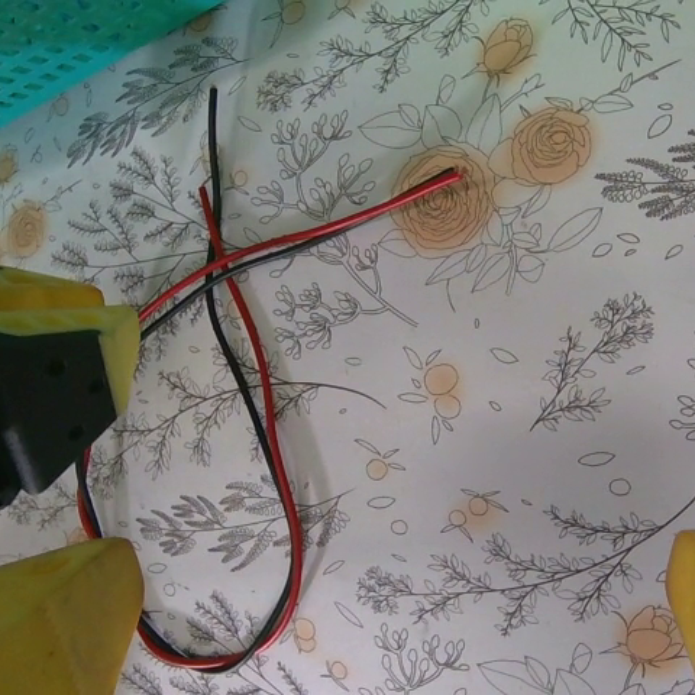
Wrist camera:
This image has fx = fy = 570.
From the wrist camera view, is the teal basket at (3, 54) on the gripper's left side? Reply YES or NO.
YES
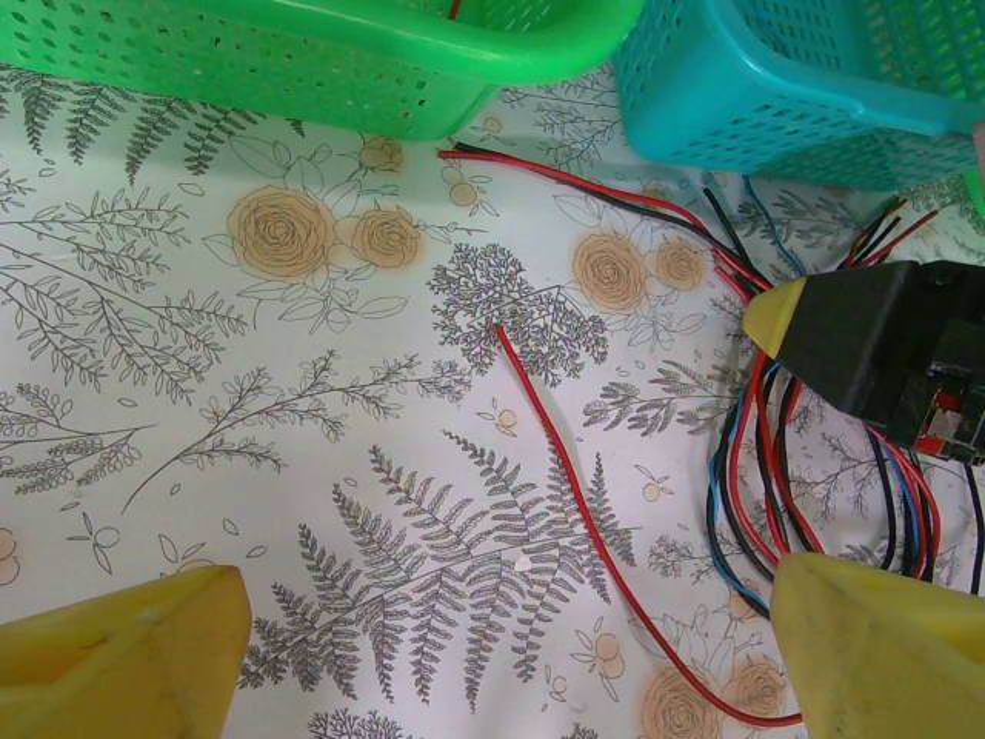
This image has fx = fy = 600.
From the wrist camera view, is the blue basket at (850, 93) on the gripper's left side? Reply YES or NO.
NO
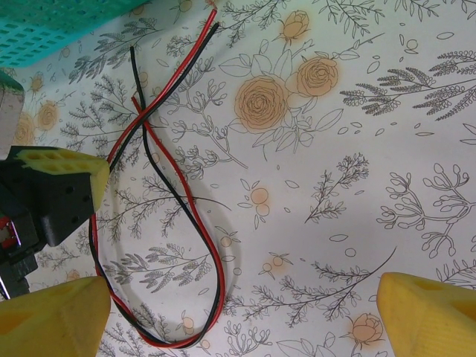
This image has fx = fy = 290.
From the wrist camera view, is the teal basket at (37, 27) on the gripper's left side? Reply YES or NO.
YES
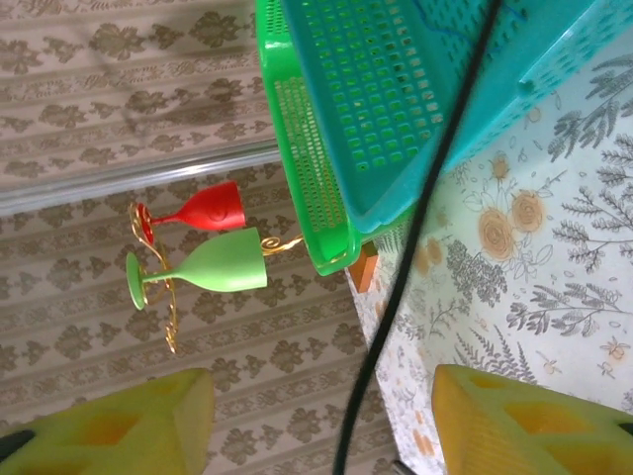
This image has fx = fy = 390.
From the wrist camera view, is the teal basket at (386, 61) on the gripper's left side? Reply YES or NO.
NO
